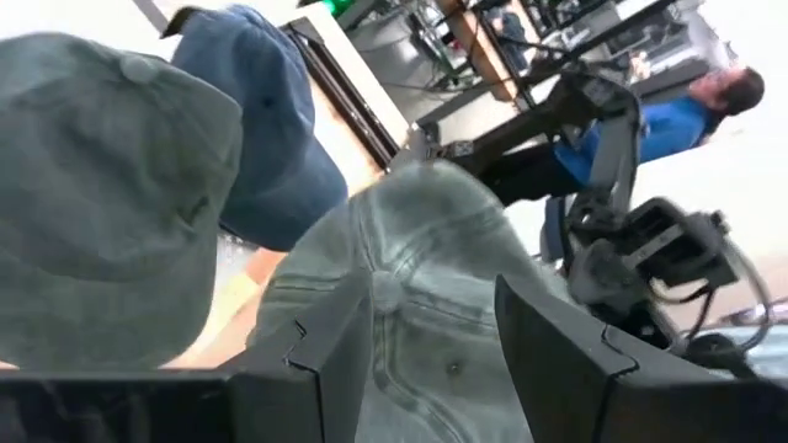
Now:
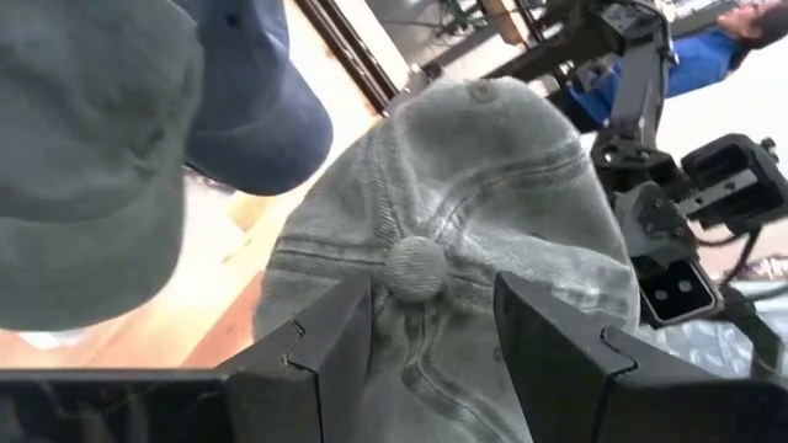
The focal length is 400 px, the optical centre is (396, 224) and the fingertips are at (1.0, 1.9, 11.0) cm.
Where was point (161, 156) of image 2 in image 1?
[204, 222]
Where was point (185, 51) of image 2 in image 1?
[232, 133]
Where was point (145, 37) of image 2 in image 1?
[203, 123]
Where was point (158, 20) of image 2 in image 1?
[216, 111]
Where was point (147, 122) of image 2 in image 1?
[195, 193]
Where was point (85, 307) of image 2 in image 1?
[126, 358]
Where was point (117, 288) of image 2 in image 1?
[155, 340]
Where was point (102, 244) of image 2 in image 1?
[151, 300]
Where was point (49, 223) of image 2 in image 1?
[111, 282]
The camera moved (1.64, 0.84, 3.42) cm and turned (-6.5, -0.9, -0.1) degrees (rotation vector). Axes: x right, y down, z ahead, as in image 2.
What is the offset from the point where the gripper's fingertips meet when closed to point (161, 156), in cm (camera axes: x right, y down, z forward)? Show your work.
In image 1: (204, 222)
Lens distortion: small
Without the rotation = (204, 222) rotated by (6.5, 0.9, 0.1) degrees = (210, 176)
Shift in x = 210 - 161 = 49 px
Pixels from centre = 210 - 396 = -186 px
Depth = (focal length * move right - pixels from centre * move ahead) / shift = (400 * 1.64 - (-186) * 3.42) / 49 = (656 - (-636.12)) / 49 = 1292.12 / 49 = 26.4 cm
Right of the camera: about -15.7 cm
Down from the camera: about -4.5 cm
From the fingertips = (right, down, depth) - fingertips = (-15.7, -4.5, 26.4) - (1.0, 1.9, 11.0) = (-16.7, -6.4, 15.4) cm
Is that point where the fingertips would close? no
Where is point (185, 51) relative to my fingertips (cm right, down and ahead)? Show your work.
In image 1: (232, 133)
Lens distortion: small
Without the rotation = (232, 133) rotated by (6.5, 0.9, 0.1) degrees = (234, 84)
Shift in x = 234 - 185 = 49 px
Pixels from centre = 234 - 396 = -162 px
Depth = (focal length * move right - pixels from centre * move ahead) / shift = (400 * 1.64 - (-162) * 3.42) / 49 = (656 - (-554.04)) / 49 = 1210.04 / 49 = 24.7 cm
Right of the camera: about -13.2 cm
Down from the camera: about -10.9 cm
From the fingertips = (right, down, depth) - fingertips = (-13.2, -10.9, 24.7) - (1.0, 1.9, 11.0) = (-14.2, -12.8, 13.7) cm
Is that point where the fingertips would close? no
